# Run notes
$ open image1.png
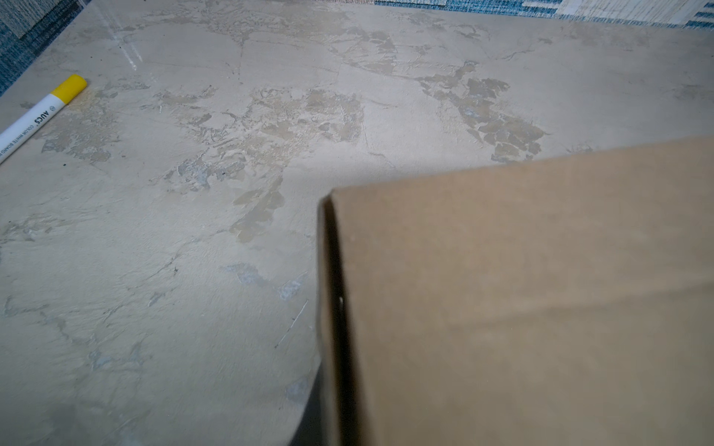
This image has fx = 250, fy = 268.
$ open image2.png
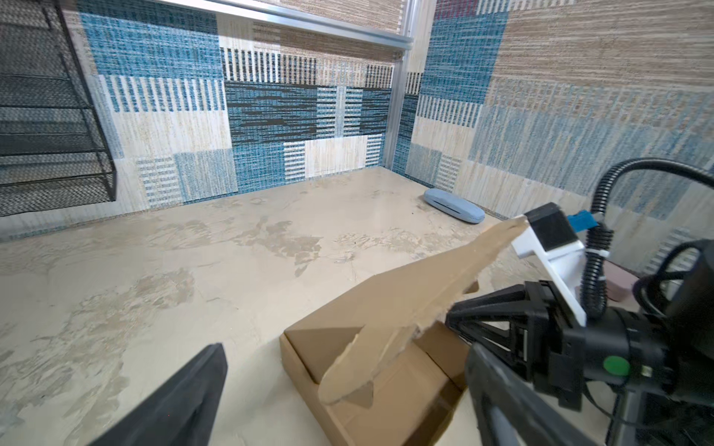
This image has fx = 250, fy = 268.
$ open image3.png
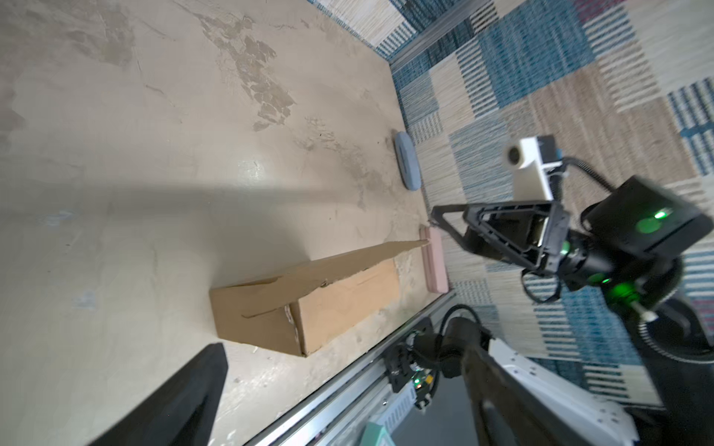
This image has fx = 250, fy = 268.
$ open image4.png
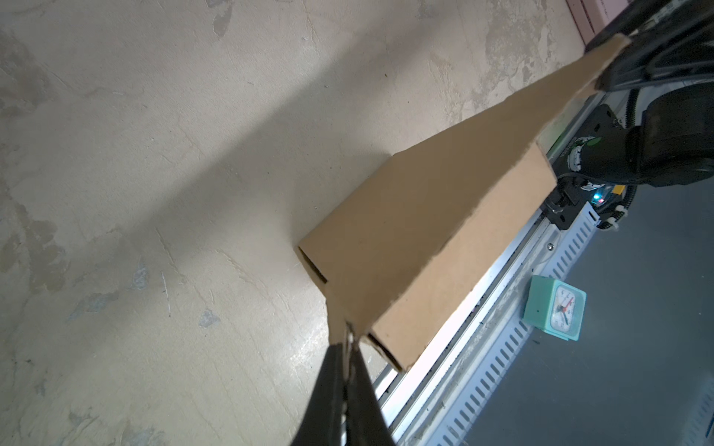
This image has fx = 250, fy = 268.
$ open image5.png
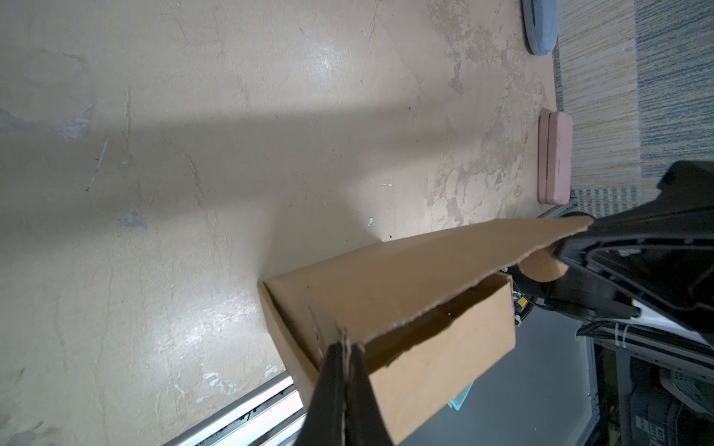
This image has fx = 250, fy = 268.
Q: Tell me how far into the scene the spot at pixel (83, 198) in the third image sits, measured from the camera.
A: Roughly 0.229 m.
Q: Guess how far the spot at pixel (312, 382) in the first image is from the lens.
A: Estimated at 0.182 m.
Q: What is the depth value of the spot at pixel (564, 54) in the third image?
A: The camera is 0.582 m from the spot at pixel (564, 54) in the third image.
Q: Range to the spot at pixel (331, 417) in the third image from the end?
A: 0.360 m.
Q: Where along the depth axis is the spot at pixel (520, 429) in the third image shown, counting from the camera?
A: Depth: 0.065 m.
